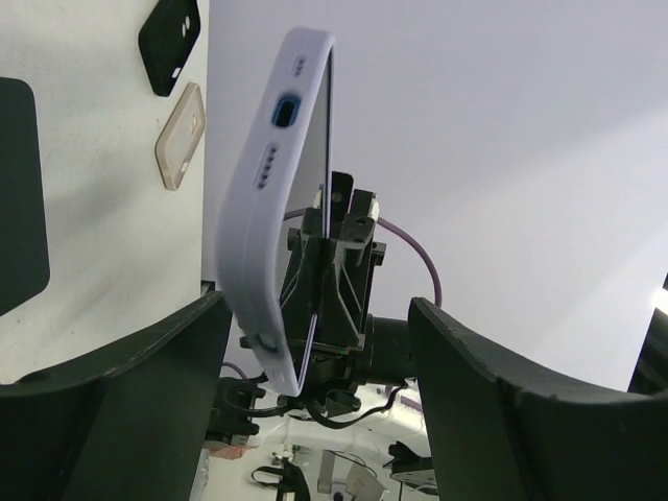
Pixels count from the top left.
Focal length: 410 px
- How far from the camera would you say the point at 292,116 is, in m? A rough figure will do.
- 0.09 m.
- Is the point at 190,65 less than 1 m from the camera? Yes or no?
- Yes.
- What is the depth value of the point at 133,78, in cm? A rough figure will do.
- 41 cm.
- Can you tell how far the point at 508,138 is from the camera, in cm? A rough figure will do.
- 73 cm.
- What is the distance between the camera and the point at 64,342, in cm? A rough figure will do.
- 35 cm.
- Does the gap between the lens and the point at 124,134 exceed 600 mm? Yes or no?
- No.
